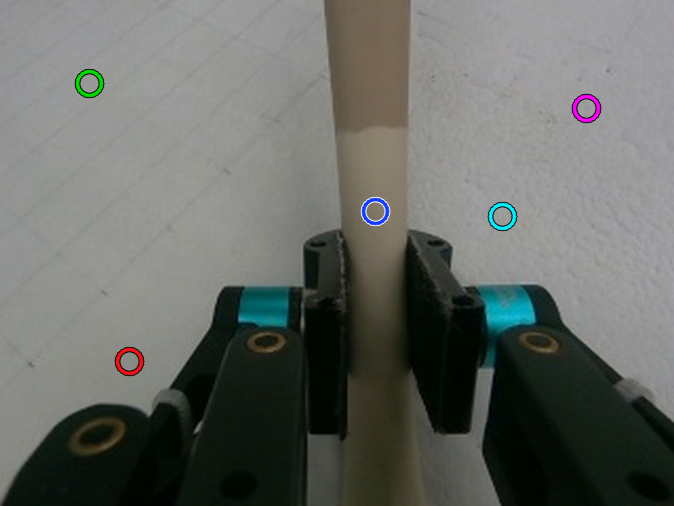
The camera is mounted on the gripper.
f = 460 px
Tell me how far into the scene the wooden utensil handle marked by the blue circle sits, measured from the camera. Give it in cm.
8.9 cm.
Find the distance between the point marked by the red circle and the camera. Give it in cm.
10.8 cm.
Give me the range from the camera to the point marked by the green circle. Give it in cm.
15.7 cm.
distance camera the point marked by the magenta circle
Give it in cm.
13.6 cm.
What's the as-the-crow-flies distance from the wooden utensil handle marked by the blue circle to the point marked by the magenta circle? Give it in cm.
8.8 cm.
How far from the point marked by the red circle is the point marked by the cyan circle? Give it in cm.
10.0 cm.
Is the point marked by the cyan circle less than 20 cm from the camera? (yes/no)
Yes.
